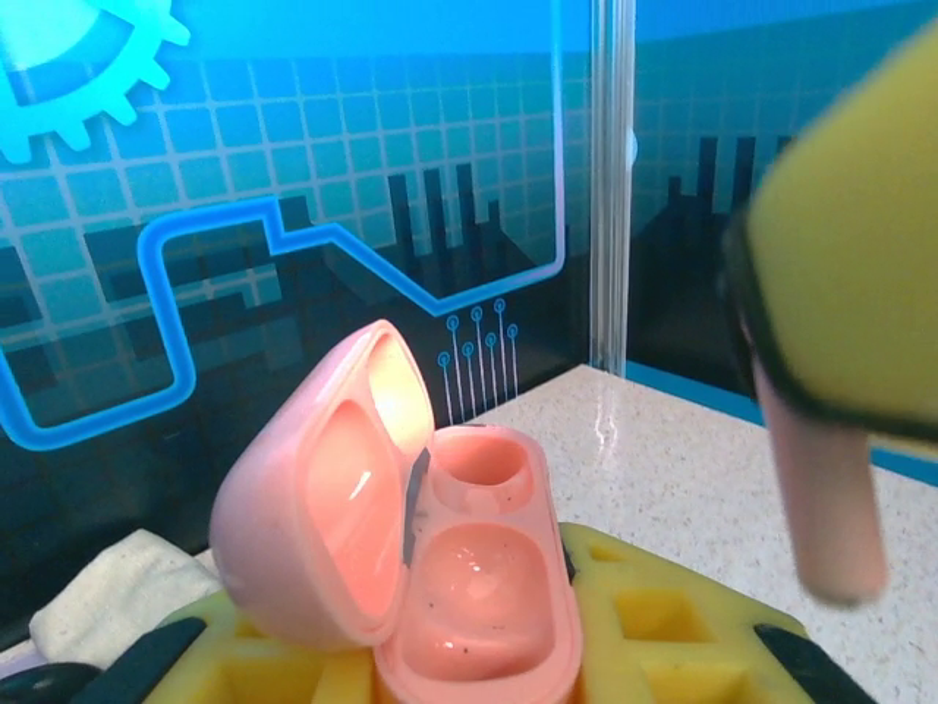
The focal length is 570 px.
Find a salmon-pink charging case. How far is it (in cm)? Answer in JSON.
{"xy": [370, 528], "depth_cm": 6.3}
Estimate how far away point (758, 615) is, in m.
0.064
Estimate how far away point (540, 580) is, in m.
0.067
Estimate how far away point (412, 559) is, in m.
0.068
